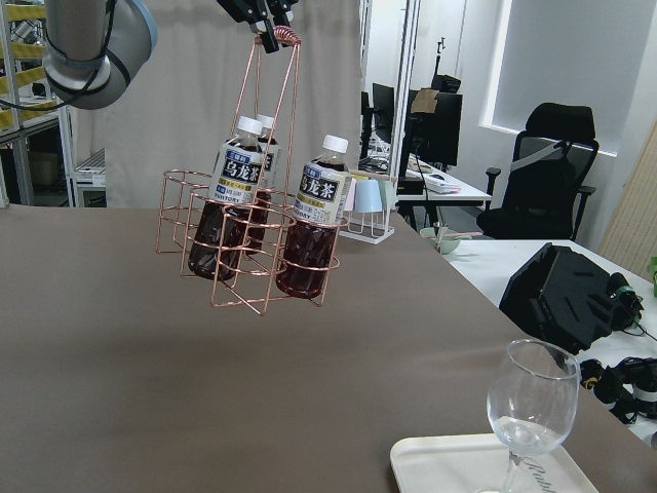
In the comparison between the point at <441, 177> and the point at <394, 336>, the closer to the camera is the point at <394, 336>.
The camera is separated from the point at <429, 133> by 232 cm.
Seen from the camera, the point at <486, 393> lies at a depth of 70 cm.
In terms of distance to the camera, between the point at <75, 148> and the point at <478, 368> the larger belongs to the point at <75, 148>.
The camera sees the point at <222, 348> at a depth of 77 cm.
